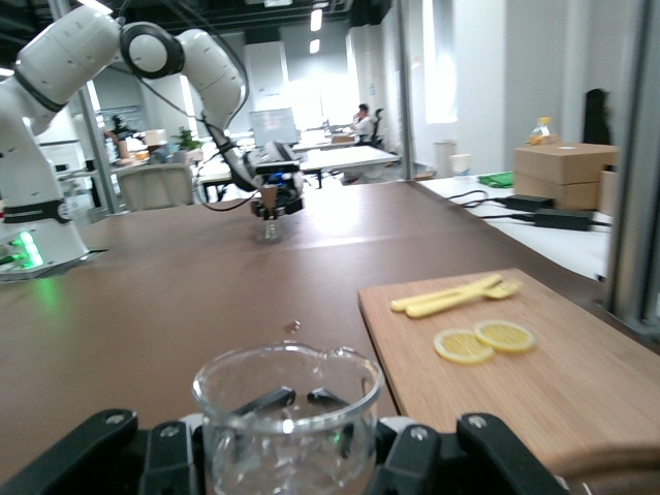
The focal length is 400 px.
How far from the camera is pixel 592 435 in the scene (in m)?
0.276

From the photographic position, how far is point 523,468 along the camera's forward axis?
97mm

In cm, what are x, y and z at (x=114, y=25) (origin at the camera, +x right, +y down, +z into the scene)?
(-45.9, -47.3, 84.9)

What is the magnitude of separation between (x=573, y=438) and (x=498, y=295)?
9.16 inches

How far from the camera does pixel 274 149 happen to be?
3.737 ft

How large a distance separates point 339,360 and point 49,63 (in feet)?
3.215

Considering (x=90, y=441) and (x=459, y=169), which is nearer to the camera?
(x=90, y=441)

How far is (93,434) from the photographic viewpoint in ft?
0.346

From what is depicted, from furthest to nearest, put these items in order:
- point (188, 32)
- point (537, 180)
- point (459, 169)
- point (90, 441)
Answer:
point (459, 169) > point (537, 180) > point (188, 32) > point (90, 441)

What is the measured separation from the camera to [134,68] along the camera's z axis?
871 millimetres

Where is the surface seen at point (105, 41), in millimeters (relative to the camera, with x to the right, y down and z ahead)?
(-475, -436, 846)

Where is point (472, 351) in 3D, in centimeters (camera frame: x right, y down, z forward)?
(13.8, 10.1, 38.4)

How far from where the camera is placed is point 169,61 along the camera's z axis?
878 millimetres

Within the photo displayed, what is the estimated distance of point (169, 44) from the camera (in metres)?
0.874

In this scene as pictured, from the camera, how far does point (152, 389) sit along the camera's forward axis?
0.420 meters

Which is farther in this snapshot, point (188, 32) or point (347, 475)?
point (188, 32)

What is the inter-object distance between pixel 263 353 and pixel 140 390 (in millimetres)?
338

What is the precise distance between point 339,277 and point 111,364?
0.352 metres

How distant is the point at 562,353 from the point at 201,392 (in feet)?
1.175

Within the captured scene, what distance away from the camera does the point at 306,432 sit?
0.108 meters

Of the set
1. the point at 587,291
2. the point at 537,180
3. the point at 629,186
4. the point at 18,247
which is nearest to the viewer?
the point at 629,186

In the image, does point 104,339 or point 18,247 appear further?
point 18,247

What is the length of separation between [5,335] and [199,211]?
0.894m
